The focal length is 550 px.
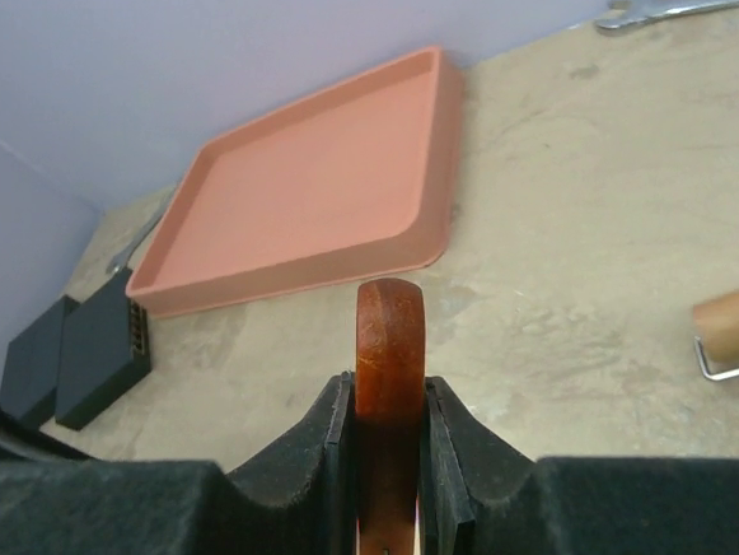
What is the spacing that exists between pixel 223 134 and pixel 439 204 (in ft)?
1.20

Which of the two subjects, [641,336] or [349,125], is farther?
[349,125]

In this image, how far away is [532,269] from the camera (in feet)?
1.17

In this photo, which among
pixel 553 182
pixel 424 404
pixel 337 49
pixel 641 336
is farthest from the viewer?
pixel 337 49

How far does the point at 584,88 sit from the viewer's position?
422 mm

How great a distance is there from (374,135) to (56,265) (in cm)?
54.1

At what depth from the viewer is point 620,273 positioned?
1.050ft

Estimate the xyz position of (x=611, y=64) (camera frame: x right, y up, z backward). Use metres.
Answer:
(0.189, 0.166, -0.420)

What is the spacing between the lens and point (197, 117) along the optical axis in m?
0.66

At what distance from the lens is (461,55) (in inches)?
20.66

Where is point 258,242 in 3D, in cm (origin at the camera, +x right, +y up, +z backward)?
(-10.5, 3.3, -53.4)

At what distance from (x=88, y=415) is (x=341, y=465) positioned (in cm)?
53.9

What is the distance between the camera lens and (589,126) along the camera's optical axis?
1.307 feet

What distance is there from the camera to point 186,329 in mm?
543

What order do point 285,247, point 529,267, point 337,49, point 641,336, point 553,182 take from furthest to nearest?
point 337,49 > point 285,247 > point 553,182 > point 529,267 > point 641,336

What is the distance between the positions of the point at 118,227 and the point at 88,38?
0.879 feet

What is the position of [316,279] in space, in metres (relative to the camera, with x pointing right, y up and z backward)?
(-0.044, -0.002, -0.460)

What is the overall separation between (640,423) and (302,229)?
329 millimetres

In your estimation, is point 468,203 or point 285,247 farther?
point 285,247

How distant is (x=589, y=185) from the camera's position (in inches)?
14.51

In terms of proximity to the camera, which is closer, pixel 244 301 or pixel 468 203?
pixel 468 203

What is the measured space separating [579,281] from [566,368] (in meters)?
0.06

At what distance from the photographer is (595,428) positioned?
27.9 cm
